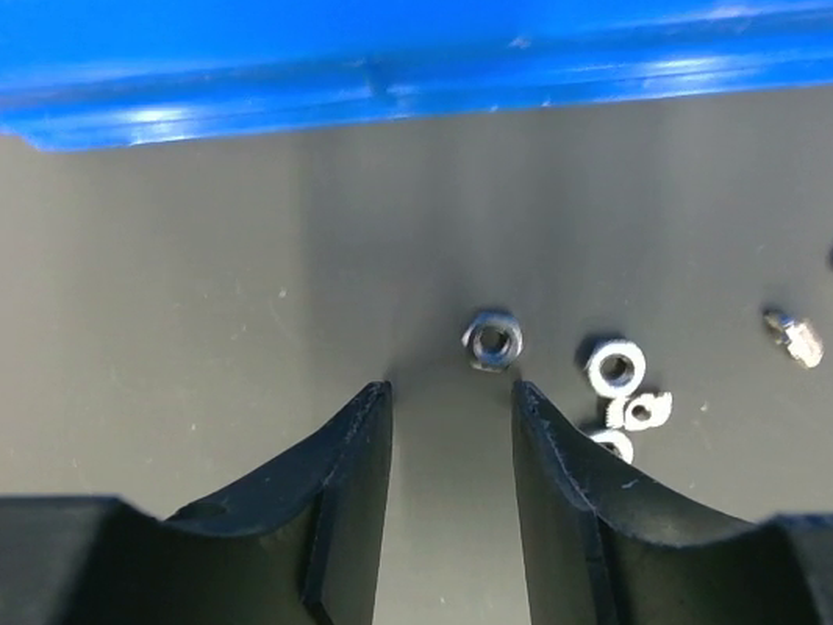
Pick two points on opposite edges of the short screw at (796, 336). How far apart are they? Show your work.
Real size ≈ 1.7 cm
Endpoints: (772, 310), (820, 363)
Size in pixels = √((820 − 772)² + (363 − 310)²) = 72 px
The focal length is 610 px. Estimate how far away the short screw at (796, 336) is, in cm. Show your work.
Distance = focal length × real size ÷ size in pixels = 610 × 1.7 ÷ 72 = 14.4 cm
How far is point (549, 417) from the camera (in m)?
0.12
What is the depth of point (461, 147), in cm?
14.2
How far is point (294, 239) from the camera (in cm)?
14.7
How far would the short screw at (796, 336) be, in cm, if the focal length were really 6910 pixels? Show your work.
Distance = focal length × real size ÷ size in pixels = 6910 × 1.7 ÷ 72 = 163.2 cm
